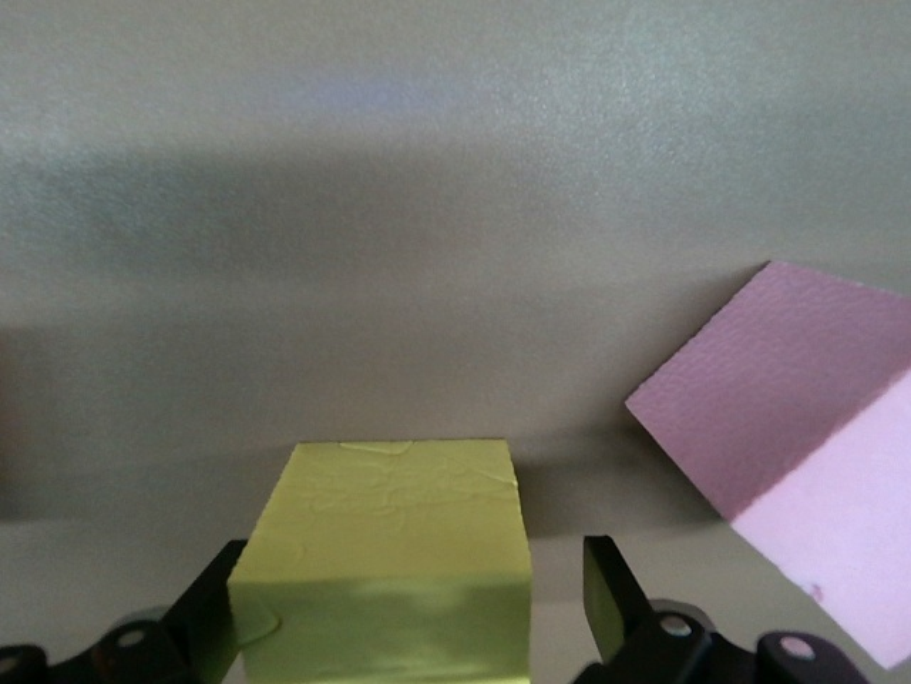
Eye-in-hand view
Estimate depth: the pink block seen at [779, 409]. A rough figure will do.
5 in

How far are the gripper fingertips from the yellow block seen at [385, 569]? A rough figure will do.
2 in

Should you shift left or right to be lined up with the pink block seen at [779, 409]?
right

